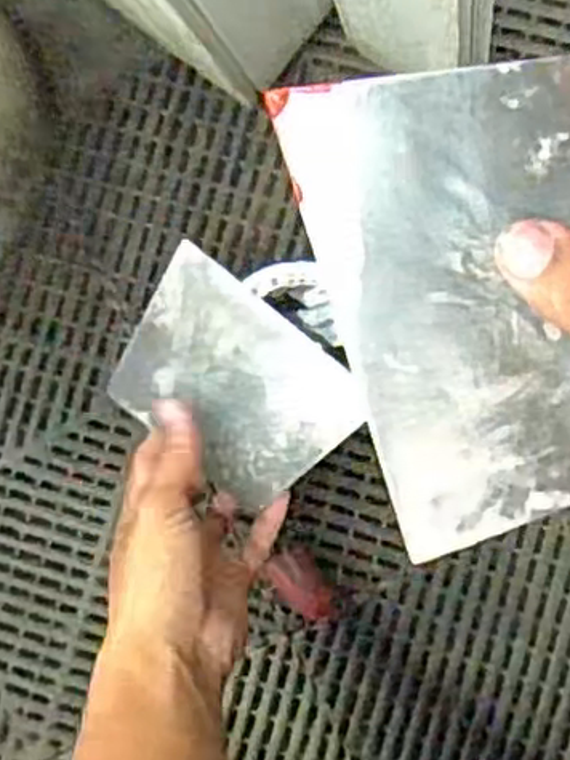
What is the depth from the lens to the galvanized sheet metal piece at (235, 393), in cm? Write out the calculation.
Edges: (161, 276), (350, 436)
True size across the view: about 14.2 cm
Apparent size = sqrt((350 - 161)^2 + (436 - 276)^2) = 248 px
Focal length: about 1010 px
Distance from the camera = focal length * true size / apparent size = 1010 * 14.2 / 248 = 57.8 cm
